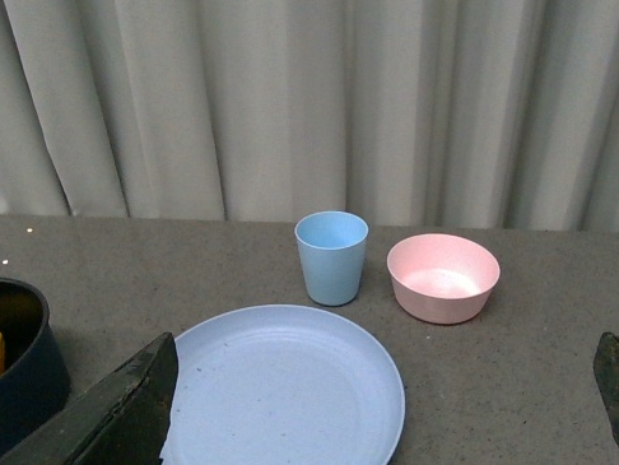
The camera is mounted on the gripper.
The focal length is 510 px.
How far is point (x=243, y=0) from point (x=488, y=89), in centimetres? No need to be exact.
31 cm.
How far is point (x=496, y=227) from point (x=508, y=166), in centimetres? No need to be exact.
9 cm.
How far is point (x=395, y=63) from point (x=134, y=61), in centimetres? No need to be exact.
31 cm.
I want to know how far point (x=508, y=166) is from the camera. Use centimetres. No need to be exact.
66 cm.
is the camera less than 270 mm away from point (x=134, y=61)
Nope.
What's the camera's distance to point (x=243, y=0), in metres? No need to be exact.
0.57 m.
